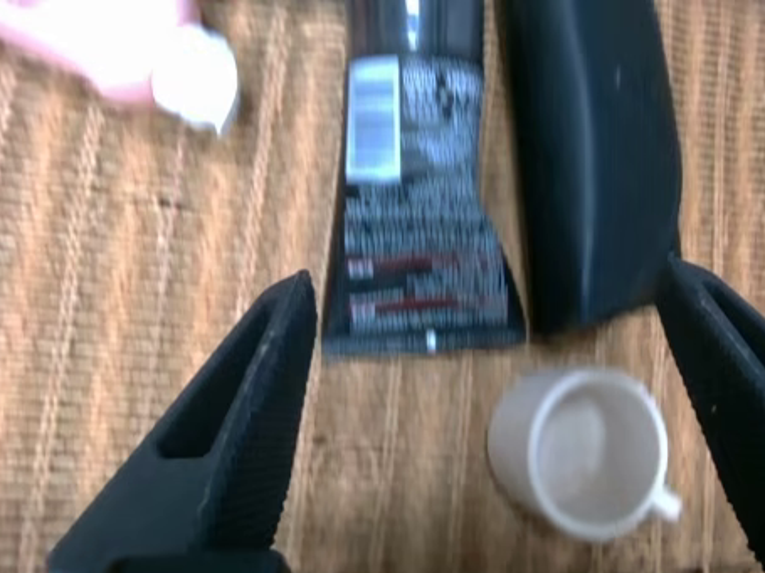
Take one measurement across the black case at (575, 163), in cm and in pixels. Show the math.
Actual size ~ 6.3 cm
Endpoints: (520, 168), (679, 154)
Size in pixels = sqrt((679 - 520)**2 + (168 - 154)**2) = 160 px
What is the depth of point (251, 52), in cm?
20.4
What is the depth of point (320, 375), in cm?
20.1
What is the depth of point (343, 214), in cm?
18.9
